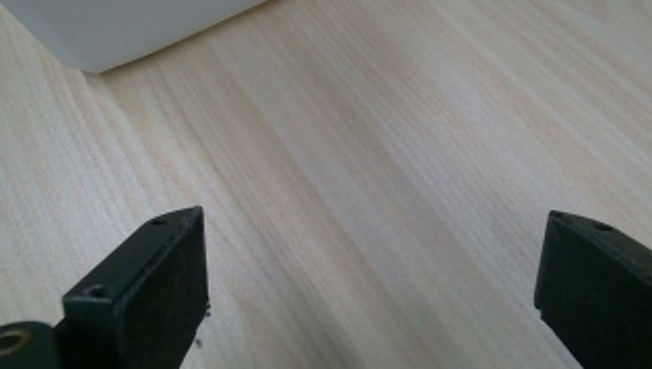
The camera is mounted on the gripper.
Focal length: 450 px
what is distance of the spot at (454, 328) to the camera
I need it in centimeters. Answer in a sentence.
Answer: The depth of the spot at (454, 328) is 13 centimeters.
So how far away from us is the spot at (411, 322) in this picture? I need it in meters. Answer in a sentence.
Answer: Measured from the camera, the spot at (411, 322) is 0.13 meters away.
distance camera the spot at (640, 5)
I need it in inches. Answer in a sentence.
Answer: The camera sees the spot at (640, 5) at a depth of 7 inches.
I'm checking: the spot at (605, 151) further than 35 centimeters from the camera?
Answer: No.
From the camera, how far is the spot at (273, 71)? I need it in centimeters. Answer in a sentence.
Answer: The spot at (273, 71) appears at a camera distance of 17 centimeters.
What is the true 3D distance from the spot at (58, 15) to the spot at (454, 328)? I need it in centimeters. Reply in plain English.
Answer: Straight-line distance, the spot at (58, 15) to the spot at (454, 328): 15 centimeters.
